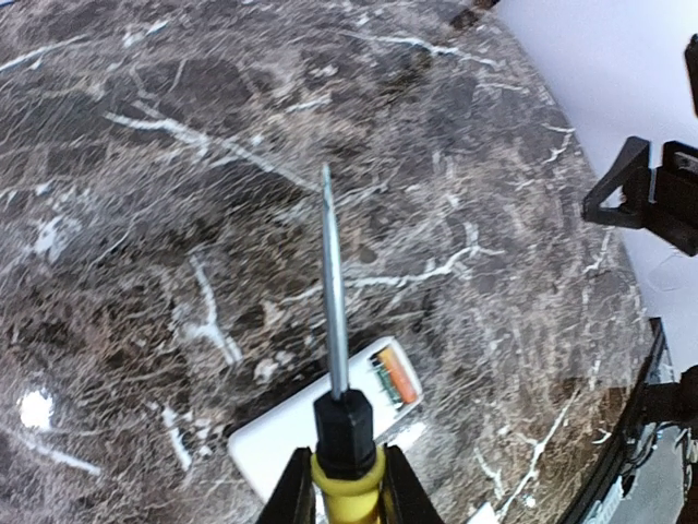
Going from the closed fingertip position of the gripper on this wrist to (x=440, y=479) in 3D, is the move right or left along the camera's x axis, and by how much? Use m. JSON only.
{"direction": "right", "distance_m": 0.077}

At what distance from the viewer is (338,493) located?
7.5 cm

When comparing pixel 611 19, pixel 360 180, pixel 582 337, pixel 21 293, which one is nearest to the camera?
pixel 21 293

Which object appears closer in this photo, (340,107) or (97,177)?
(97,177)

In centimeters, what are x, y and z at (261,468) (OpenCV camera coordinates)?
(-4.5, 11.7, 18.8)

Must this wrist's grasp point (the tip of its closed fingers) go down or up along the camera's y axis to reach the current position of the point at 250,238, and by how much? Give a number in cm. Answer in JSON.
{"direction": "up", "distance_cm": 7.0}

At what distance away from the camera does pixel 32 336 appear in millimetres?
164

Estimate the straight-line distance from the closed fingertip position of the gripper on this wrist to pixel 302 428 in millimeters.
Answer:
123

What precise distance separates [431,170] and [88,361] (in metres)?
0.31

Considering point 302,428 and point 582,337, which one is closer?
point 302,428

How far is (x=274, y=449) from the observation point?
0.640 ft

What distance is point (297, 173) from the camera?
267mm

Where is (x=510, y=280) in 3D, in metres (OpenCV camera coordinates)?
(0.169, 0.016, 0.344)

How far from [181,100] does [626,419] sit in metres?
0.65

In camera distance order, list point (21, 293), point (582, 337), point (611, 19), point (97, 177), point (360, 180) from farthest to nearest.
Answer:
point (611, 19)
point (582, 337)
point (360, 180)
point (97, 177)
point (21, 293)

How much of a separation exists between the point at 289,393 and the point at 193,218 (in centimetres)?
12.6

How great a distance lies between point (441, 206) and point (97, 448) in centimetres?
31.9

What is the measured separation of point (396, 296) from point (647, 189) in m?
0.21

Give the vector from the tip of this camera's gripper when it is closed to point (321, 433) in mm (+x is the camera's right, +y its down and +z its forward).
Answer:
(-7, -18, -18)

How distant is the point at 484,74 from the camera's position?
430 mm

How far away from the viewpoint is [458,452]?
0.27 meters

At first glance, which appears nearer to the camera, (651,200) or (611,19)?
(651,200)

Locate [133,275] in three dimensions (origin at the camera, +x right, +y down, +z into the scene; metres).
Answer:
(-0.124, 0.007, 0.201)

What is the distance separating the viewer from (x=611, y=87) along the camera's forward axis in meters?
0.48

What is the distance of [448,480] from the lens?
25.9 cm

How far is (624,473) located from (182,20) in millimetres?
782

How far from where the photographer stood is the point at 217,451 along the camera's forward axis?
0.20 m
